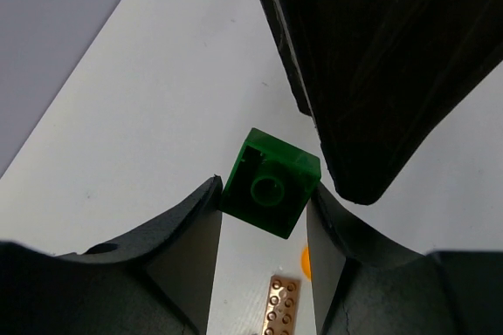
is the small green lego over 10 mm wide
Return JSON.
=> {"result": true}
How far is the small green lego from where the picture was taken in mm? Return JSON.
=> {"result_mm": 126}
